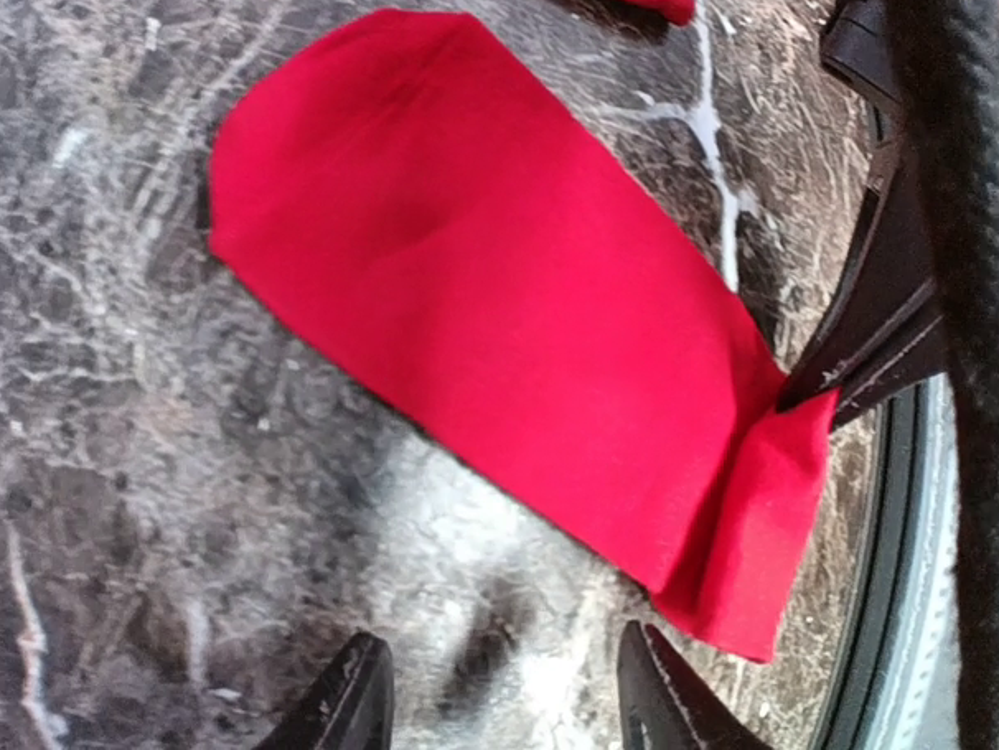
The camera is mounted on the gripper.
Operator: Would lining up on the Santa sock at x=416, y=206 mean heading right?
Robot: no
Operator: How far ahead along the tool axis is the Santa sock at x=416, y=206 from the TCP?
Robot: 0.048 m
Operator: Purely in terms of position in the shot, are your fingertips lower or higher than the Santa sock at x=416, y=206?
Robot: lower
